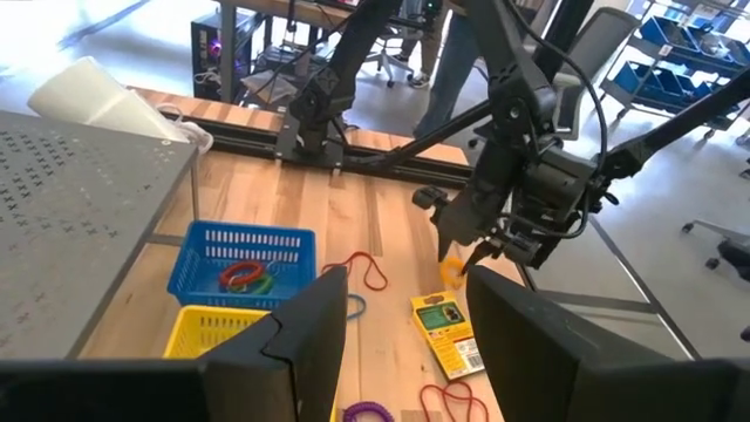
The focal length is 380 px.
Operator: To get the yellow basket at (206, 326) out of the picture by the shortest sideways route, do I slide it right or left?
Robot: Left.
Operator: Moving the yellow basket at (206, 326) away from the photo's centre by pulling: which side is the puller on, left or right?
Robot: Left.
